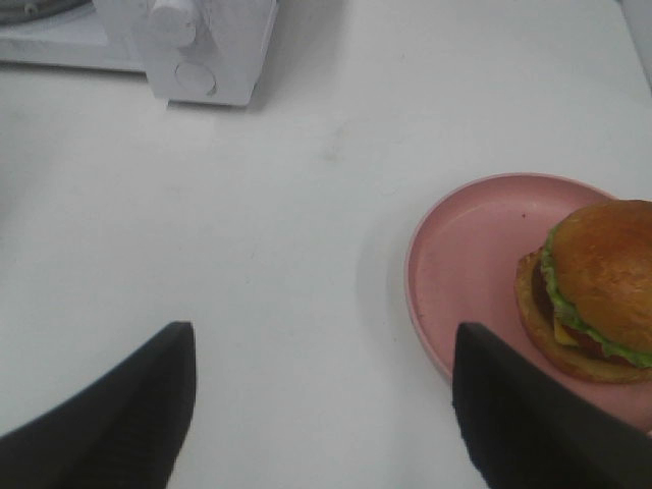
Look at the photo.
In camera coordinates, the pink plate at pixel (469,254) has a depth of 40.3 cm.
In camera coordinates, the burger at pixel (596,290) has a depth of 29.9 cm.
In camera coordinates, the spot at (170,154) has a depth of 47.4 cm.
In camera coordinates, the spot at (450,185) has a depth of 45.3 cm.
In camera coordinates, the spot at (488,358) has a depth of 10.1 cm.
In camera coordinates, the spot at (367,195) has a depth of 44.7 cm.
